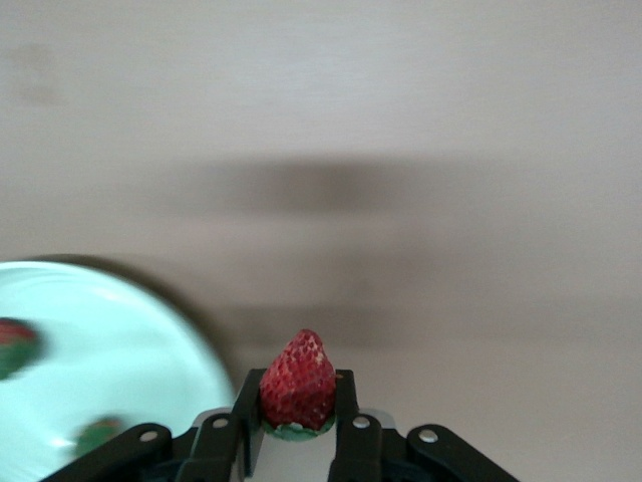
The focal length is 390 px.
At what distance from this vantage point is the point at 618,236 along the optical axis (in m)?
0.22

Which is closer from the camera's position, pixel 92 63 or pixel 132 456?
pixel 132 456

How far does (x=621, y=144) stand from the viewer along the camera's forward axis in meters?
0.21

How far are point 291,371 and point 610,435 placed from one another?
0.840ft

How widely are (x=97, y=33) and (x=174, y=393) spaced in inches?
8.27

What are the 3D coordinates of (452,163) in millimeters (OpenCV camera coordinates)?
(70, -45, 212)

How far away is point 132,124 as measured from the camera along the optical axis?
0.21 meters

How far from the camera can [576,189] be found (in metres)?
0.21

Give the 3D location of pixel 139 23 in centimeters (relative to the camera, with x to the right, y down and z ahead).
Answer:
(-9.3, -11.1, 19.4)

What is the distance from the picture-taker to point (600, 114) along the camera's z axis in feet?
0.67

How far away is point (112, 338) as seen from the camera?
0.787 ft

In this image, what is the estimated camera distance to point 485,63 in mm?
197

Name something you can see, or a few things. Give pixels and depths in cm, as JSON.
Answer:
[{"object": "plate", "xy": [110, 341], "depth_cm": 24.1}]

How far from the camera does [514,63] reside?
0.20 m

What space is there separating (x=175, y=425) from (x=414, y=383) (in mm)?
161

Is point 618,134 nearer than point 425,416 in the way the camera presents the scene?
Yes

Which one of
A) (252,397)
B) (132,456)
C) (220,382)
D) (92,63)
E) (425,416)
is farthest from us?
(425,416)

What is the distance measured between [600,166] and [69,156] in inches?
11.50
